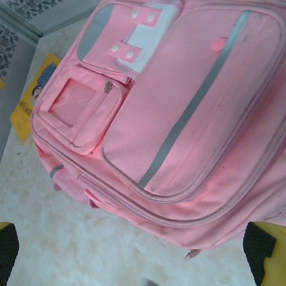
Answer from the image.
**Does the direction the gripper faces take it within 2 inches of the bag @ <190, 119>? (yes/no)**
No.

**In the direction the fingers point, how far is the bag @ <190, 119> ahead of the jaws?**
0.155 metres.

